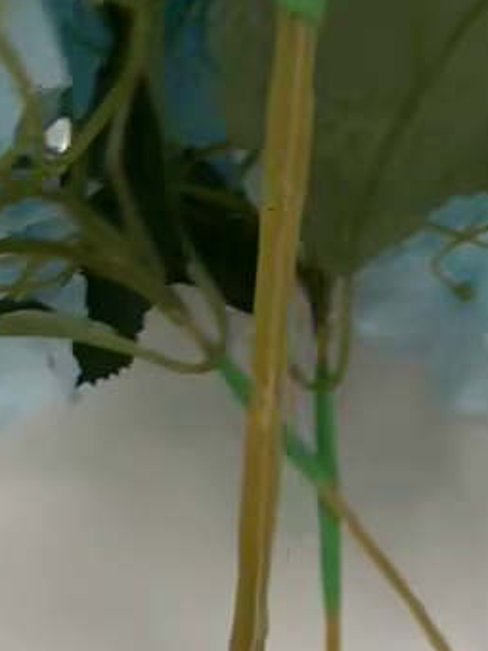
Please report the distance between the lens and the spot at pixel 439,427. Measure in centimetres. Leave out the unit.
20.9
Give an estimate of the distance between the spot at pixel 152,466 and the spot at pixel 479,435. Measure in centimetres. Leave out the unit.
9.3
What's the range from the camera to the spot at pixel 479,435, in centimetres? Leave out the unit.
20.7
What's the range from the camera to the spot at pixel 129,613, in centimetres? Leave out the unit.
21.3
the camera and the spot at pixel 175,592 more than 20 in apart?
Nope.
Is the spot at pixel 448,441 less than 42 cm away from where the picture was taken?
Yep.
